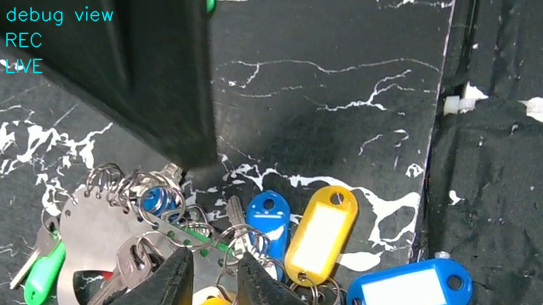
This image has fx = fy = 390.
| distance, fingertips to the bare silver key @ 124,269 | 68 mm |
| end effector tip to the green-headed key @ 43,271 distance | 131 mm |
